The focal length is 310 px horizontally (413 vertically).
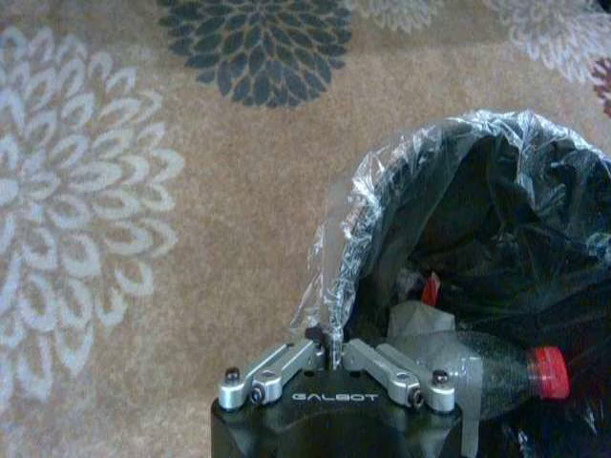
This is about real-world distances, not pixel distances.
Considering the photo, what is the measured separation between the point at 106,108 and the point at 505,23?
88.5cm

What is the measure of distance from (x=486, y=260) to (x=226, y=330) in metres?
0.319

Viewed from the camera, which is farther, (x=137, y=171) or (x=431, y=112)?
(x=431, y=112)

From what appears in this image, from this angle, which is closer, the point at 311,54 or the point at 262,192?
the point at 262,192

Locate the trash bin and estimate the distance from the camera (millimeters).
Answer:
(535, 239), 217 millimeters

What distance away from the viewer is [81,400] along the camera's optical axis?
362mm

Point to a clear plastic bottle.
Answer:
[477, 371]

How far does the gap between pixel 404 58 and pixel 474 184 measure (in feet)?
1.697

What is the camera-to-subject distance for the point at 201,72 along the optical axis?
21.20 inches

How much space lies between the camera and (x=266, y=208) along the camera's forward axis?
486mm

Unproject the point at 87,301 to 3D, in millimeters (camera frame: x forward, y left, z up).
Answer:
(395, 285, -66)

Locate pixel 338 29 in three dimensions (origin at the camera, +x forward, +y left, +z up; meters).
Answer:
(0.639, -0.059, 0.315)

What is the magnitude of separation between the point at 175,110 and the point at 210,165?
0.097 metres

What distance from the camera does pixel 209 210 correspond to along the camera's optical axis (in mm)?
466

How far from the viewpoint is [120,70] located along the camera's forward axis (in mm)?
506

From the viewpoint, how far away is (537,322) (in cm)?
23.9

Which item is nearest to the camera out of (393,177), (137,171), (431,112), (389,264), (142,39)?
(393,177)

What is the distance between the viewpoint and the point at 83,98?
478 millimetres

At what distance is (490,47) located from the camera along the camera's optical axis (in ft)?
2.373
